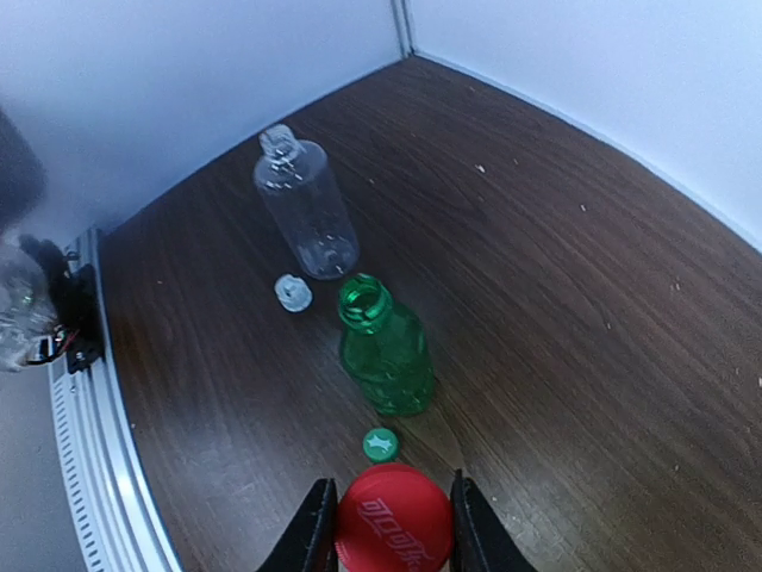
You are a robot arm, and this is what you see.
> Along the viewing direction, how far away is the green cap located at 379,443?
314 mm
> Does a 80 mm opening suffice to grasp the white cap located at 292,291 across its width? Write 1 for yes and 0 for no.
1
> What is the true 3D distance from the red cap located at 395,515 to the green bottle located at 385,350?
163 mm
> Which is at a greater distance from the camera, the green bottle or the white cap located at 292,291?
the white cap
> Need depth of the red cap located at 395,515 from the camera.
79 mm
